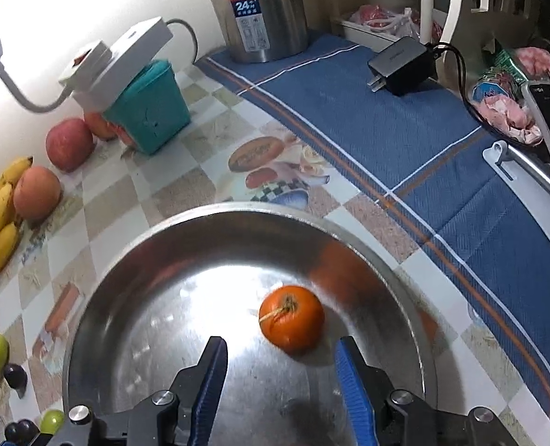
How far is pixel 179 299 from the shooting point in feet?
0.630

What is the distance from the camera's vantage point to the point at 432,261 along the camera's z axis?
172 mm

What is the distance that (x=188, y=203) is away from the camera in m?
0.240

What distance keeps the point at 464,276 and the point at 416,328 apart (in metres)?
0.072

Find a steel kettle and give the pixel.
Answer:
(260, 1)

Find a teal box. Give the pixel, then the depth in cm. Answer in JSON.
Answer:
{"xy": [150, 106], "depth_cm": 25.8}

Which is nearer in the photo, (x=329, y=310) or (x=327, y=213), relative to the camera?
(x=329, y=310)

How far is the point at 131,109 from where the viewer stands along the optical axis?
24.3 centimetres

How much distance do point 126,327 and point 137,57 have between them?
244 mm

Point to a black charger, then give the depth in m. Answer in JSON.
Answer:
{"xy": [402, 66], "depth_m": 0.250}

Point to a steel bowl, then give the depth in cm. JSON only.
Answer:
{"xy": [131, 276], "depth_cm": 18.7}

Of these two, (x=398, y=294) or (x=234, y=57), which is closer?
(x=398, y=294)

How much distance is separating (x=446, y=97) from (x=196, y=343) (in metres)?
0.357

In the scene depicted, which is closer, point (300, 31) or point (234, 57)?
point (300, 31)

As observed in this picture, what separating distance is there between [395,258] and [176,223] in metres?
0.149

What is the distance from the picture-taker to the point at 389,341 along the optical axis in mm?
136

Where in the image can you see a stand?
(530, 197)

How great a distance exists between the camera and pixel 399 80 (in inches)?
10.41

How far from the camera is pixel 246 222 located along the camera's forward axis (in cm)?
18.5

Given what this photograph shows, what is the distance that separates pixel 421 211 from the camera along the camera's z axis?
19.5 centimetres

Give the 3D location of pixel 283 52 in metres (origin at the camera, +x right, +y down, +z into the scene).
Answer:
(0.012, -0.252, 0.366)

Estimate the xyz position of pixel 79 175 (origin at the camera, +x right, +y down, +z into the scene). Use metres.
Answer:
(-0.262, -0.076, 0.322)

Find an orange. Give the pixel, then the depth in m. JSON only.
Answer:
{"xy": [291, 312], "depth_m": 0.141}
